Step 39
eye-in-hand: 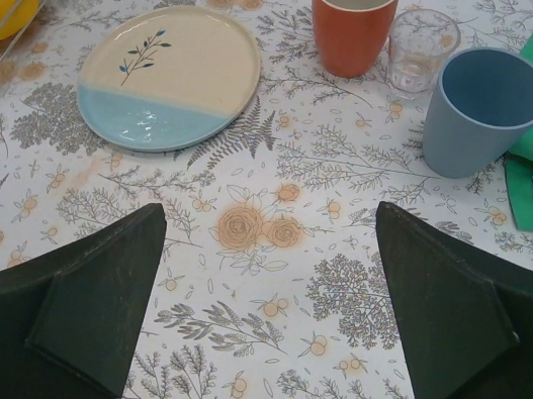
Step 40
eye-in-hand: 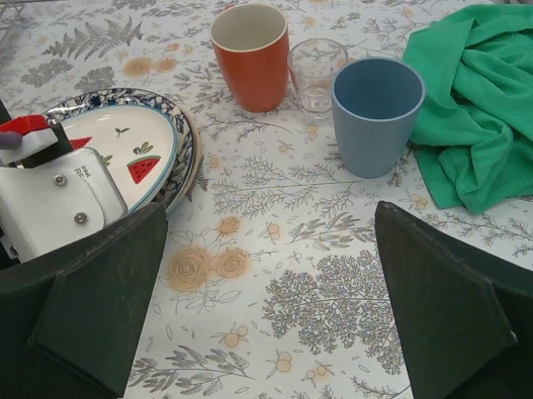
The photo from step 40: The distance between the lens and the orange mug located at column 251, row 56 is 39.1 cm.
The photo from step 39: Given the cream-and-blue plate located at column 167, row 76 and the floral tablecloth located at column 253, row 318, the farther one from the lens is the cream-and-blue plate.
